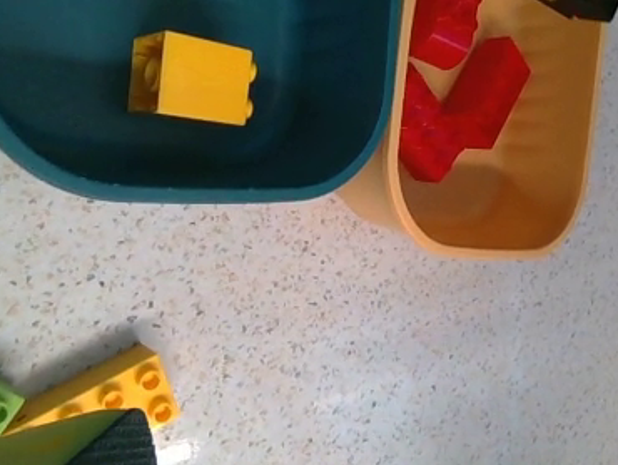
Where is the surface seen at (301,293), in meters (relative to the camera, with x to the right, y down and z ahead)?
(-0.003, 0.032, 0.347)

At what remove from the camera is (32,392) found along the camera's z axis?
10.90 inches

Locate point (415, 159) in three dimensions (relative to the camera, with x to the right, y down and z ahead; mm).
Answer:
(59, -40, 356)

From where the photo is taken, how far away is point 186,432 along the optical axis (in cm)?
31.9

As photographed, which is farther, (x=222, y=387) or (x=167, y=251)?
(x=222, y=387)

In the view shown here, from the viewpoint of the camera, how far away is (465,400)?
1.434 feet

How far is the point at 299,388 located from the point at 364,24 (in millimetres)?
191

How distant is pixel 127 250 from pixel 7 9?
0.342 feet

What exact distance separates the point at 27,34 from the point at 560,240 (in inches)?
11.21

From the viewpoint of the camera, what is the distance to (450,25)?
355 millimetres

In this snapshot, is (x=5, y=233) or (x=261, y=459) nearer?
(x=5, y=233)

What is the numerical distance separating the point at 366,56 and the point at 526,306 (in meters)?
0.26

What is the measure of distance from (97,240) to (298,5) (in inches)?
5.62

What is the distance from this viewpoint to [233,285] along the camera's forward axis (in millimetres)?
322

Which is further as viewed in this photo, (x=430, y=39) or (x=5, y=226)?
(x=430, y=39)

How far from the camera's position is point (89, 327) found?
0.29 meters

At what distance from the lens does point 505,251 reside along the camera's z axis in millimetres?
335

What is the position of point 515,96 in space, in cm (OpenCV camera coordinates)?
(12.8, -8.4, 38.8)

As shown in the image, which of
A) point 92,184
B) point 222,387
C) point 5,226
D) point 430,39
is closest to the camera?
point 92,184

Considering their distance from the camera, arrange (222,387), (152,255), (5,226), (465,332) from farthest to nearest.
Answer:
(465,332) → (222,387) → (152,255) → (5,226)

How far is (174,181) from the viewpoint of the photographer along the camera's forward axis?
243mm

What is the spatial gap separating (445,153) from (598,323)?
267 millimetres

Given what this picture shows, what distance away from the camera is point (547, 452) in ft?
1.66
